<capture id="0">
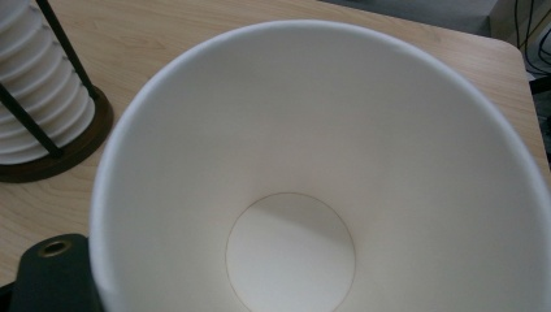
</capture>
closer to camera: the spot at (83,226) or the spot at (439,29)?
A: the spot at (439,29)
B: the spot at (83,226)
B
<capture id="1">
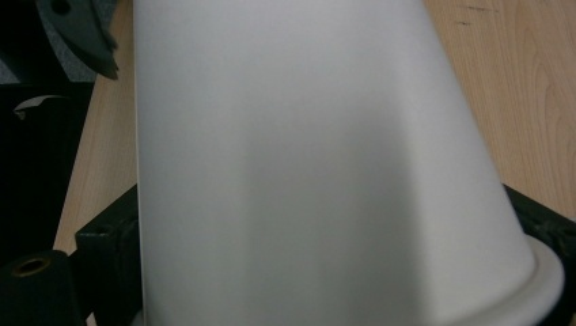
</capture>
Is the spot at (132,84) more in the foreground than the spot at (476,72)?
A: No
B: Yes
B
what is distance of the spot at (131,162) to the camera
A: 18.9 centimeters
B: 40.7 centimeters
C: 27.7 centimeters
A
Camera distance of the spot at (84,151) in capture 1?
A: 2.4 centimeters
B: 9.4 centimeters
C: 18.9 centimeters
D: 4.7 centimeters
C
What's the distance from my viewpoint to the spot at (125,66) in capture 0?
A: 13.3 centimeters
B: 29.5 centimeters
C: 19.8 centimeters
B
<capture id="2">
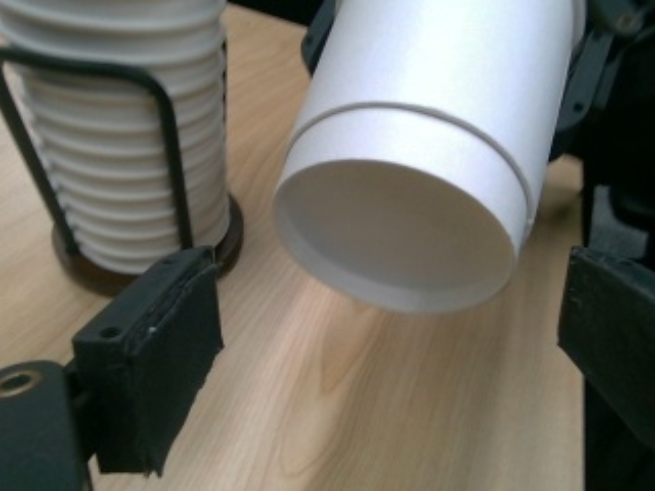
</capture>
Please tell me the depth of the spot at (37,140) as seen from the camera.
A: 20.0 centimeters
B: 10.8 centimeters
A
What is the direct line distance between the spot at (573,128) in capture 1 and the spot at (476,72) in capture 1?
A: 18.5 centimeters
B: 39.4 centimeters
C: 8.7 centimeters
C
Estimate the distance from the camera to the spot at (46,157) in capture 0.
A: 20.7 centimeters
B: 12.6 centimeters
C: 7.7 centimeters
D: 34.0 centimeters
A
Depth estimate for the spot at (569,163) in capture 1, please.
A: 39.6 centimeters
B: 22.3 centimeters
B
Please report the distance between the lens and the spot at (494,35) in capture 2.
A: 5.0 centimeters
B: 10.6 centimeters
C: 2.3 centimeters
B
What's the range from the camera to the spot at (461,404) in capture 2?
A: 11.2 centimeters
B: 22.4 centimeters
B
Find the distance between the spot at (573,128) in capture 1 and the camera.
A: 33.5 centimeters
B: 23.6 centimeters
B
